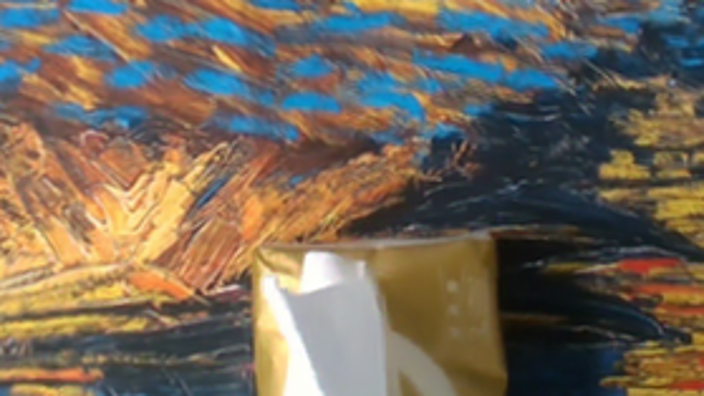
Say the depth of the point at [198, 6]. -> I'd estimate 18.4 inches.
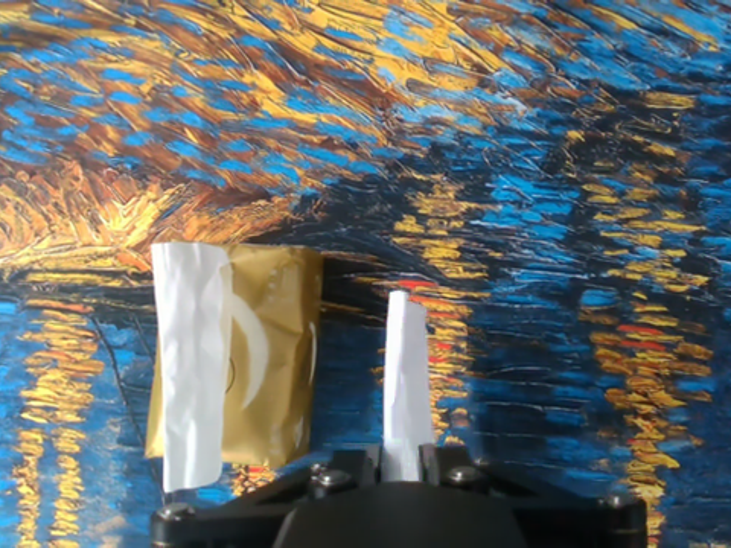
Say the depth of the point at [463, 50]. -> I'd estimate 18.1 inches.
